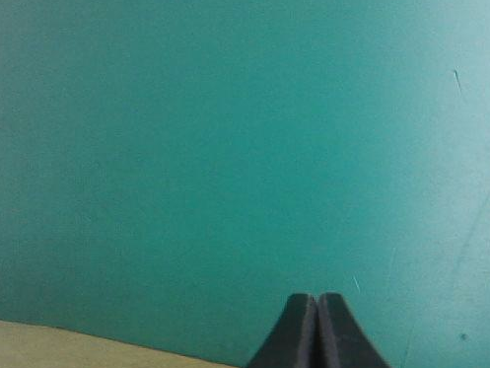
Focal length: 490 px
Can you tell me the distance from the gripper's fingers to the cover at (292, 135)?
Straight-line range from the fingertips to the cover at (292, 135): 11 inches.
